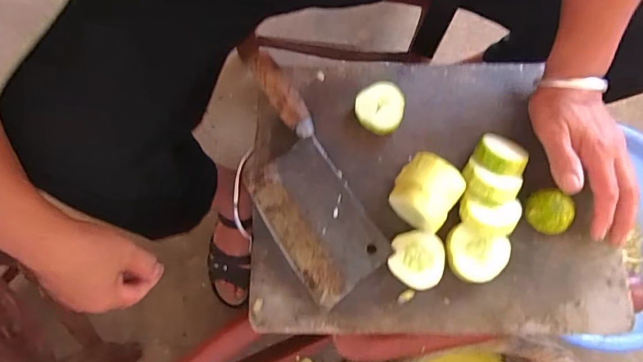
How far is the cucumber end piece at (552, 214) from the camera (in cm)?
39.2
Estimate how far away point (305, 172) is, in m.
0.397
